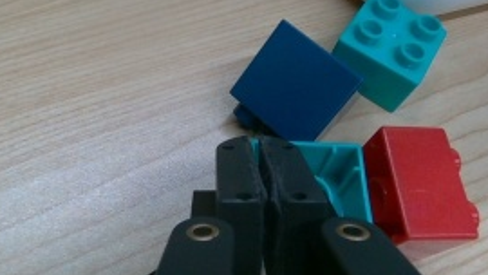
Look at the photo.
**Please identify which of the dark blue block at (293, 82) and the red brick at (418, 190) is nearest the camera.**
the red brick

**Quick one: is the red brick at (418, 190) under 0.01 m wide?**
no

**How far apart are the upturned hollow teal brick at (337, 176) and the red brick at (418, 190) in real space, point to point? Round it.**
0.02 m

